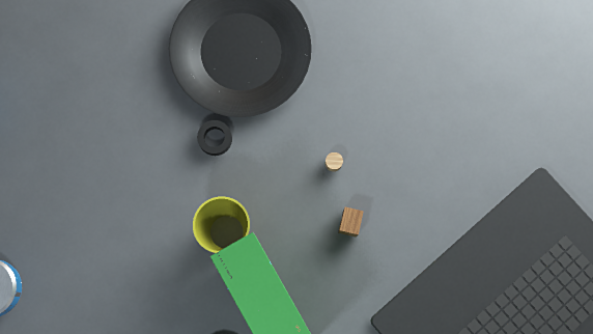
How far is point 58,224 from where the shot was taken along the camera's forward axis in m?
1.278

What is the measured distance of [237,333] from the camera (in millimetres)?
1251

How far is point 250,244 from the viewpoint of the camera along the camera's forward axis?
41.85 inches

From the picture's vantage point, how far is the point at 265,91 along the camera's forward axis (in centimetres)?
130.7

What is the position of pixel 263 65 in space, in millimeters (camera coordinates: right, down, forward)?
(-51, -158, 1320)

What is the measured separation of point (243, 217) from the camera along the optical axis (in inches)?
47.86

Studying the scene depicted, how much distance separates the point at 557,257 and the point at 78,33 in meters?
0.817

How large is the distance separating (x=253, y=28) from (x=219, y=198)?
0.307m

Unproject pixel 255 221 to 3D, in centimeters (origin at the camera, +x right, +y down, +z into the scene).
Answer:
(-6.2, 8.3, 128.1)

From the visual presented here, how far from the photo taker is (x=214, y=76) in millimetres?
1316

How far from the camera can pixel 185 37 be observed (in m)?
1.316

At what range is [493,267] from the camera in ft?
4.133

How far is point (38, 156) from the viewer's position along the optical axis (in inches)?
51.00

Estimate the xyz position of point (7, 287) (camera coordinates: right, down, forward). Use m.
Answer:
(-0.415, 0.174, 1.226)
